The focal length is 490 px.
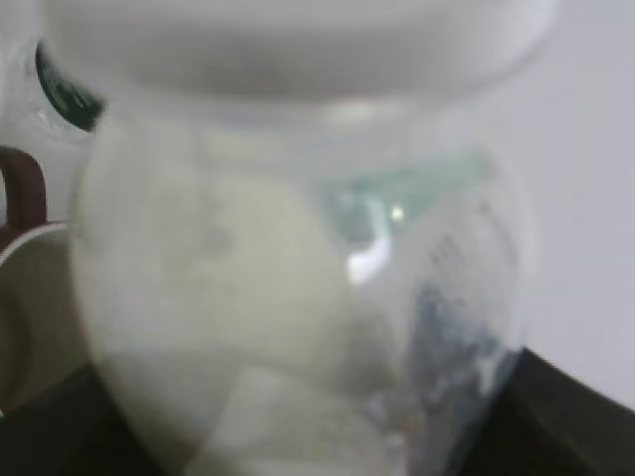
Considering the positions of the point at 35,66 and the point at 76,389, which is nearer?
the point at 76,389

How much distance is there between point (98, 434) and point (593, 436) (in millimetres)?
63

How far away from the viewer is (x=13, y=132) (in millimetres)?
240

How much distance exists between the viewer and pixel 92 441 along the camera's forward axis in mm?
61

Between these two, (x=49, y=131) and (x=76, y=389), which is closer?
(x=76, y=389)

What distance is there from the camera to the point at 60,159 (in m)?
0.25

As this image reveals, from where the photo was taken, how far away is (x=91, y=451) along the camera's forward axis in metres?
0.06

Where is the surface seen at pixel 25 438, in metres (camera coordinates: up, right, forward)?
(-0.028, -0.037, 0.062)

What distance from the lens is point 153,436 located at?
0.08 metres

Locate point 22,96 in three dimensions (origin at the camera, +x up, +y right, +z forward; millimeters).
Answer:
(62, -149, 247)

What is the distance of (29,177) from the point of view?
175mm

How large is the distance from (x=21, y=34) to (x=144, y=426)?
10.14 inches

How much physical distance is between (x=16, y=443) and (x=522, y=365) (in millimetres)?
75

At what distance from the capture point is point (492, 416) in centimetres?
7.3

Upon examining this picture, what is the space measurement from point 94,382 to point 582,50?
1.040 ft

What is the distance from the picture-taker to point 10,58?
0.25 meters
